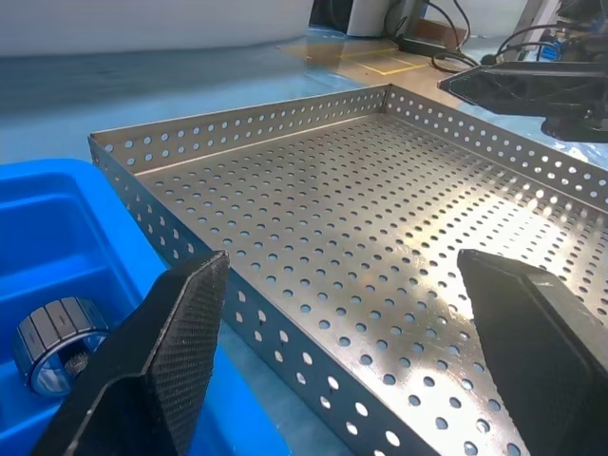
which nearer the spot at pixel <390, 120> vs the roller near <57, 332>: roller near <57, 332>
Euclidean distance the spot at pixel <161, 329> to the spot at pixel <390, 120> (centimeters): 48
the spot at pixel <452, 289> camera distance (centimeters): 25
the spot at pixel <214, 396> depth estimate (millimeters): 106
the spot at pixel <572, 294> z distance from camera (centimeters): 7
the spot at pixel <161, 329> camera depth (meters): 0.06
